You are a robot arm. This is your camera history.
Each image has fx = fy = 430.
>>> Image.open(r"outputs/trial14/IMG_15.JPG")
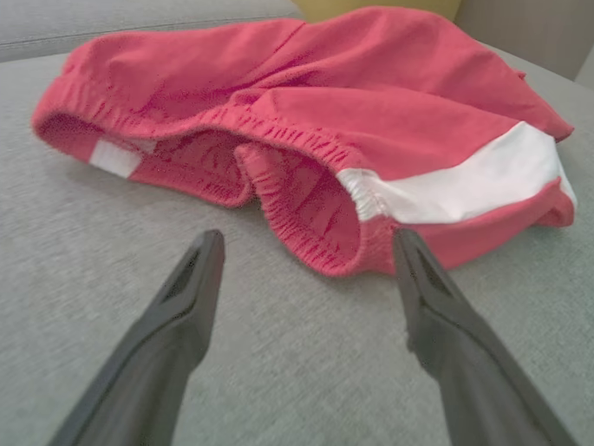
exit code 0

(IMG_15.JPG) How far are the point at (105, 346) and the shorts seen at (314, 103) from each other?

128mm

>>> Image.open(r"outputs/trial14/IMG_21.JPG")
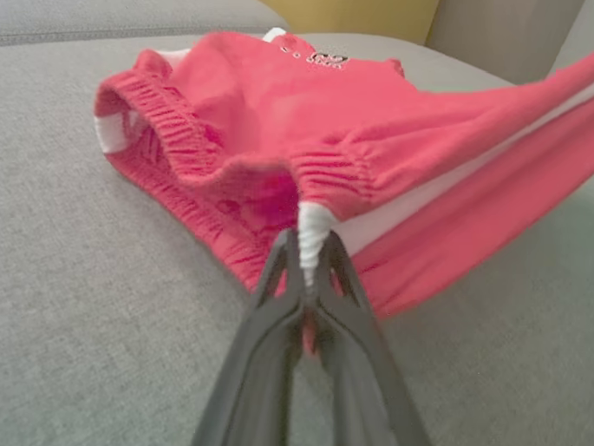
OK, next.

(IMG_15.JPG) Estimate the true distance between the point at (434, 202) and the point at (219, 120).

97mm

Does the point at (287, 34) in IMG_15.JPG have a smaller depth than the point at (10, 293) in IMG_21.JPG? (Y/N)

N

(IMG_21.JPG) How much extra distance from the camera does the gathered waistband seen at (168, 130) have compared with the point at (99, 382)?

37mm

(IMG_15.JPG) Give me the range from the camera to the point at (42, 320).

147mm

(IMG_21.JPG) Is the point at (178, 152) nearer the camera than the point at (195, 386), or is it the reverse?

the point at (195, 386)

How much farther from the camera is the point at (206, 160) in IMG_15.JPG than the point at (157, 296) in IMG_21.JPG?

28mm

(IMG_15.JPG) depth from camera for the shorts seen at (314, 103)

190mm

